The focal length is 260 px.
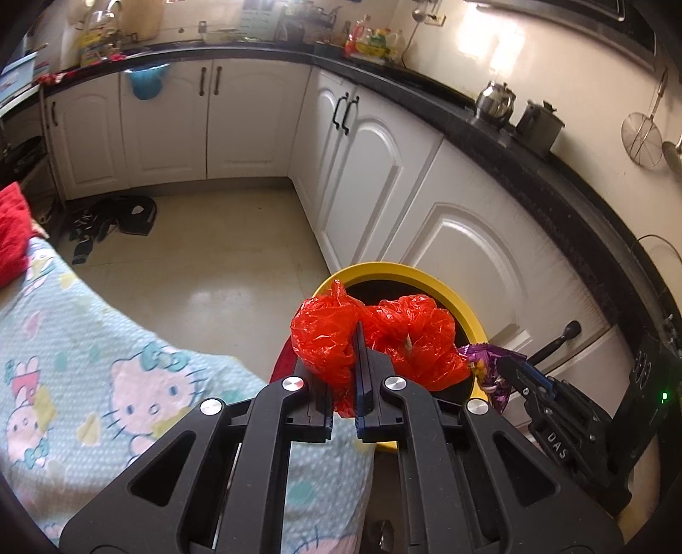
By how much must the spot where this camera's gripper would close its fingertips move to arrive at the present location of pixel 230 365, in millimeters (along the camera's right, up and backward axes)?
(-98, -50, -80)

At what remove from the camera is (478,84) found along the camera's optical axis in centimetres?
76.5

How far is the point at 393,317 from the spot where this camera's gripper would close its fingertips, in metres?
0.032

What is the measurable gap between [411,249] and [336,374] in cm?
45.5

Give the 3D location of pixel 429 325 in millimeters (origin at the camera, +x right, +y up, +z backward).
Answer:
(51, -31, -143)

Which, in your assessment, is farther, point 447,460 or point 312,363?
point 312,363

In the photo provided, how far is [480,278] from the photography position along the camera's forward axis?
14.39 inches

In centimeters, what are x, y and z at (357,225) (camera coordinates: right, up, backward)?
(4.6, 12.5, -70.6)

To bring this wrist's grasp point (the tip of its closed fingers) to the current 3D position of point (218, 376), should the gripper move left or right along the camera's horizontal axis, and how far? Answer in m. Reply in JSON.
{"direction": "left", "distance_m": 0.099}

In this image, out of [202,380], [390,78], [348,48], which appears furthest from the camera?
[348,48]

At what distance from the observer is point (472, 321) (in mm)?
363

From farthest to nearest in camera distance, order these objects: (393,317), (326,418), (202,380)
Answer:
(202,380), (393,317), (326,418)

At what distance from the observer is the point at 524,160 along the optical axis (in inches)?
10.06

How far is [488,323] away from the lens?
1.160ft

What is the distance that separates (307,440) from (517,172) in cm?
34.1

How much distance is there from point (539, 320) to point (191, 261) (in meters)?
1.069

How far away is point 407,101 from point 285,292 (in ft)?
2.431

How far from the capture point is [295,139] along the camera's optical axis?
111.4 cm

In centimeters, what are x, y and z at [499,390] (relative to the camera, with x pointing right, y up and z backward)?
(13.7, -10.3, -17.8)

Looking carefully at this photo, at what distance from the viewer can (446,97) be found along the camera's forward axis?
2.101ft

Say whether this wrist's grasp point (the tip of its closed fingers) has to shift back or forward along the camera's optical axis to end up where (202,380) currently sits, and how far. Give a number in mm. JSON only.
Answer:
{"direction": "forward", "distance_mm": 45}

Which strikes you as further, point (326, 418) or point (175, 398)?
point (175, 398)

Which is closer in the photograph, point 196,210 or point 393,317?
point 393,317

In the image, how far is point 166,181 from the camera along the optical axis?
3.321 ft

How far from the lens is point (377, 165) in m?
0.590

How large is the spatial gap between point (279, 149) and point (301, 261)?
1.835 ft

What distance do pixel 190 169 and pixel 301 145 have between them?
1.774ft
